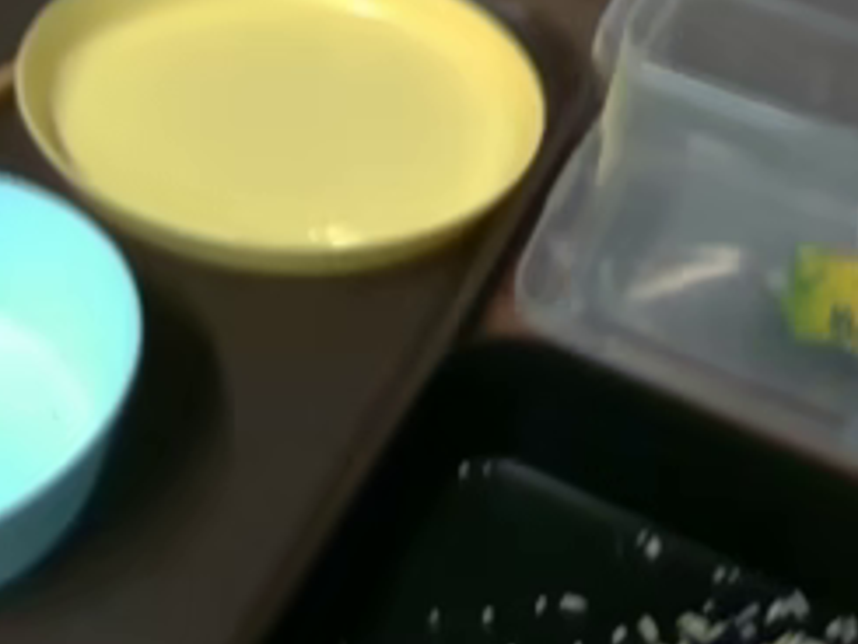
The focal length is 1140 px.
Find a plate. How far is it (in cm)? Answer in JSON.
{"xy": [285, 99], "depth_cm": 42.1}
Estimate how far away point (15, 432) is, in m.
0.290
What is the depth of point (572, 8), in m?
0.512
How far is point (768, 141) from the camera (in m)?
0.300
